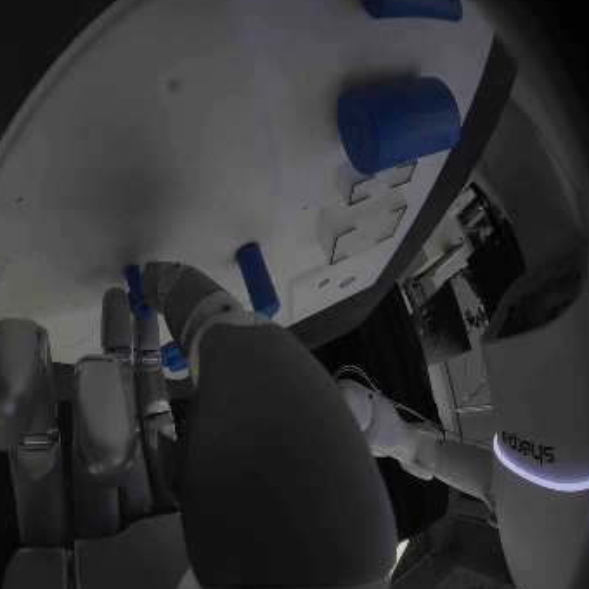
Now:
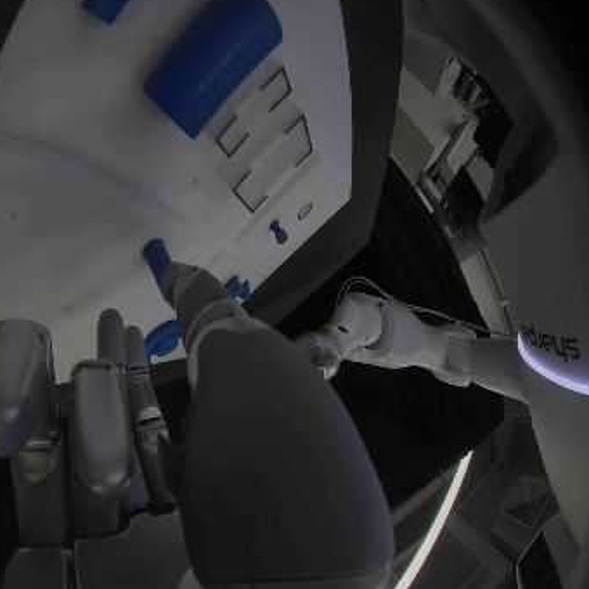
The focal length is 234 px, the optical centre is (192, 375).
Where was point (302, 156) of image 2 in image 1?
[384, 236]
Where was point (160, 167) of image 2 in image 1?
[295, 174]
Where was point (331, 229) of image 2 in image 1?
[347, 304]
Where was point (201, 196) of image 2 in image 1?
[300, 225]
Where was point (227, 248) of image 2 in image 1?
[282, 286]
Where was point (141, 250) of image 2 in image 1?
[240, 245]
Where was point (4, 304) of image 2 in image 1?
[70, 206]
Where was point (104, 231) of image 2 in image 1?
[233, 199]
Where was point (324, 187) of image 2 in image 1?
[367, 267]
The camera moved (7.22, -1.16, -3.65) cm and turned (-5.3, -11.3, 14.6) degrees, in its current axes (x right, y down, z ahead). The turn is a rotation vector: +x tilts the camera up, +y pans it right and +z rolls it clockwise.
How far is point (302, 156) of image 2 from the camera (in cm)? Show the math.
Same point in image 1: (384, 236)
Lens distortion: too large to triangulate
Depth ≈ 14.1 cm
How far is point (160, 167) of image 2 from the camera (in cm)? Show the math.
Same point in image 1: (295, 174)
Lens distortion: too large to triangulate
Depth ≈ 12.4 cm
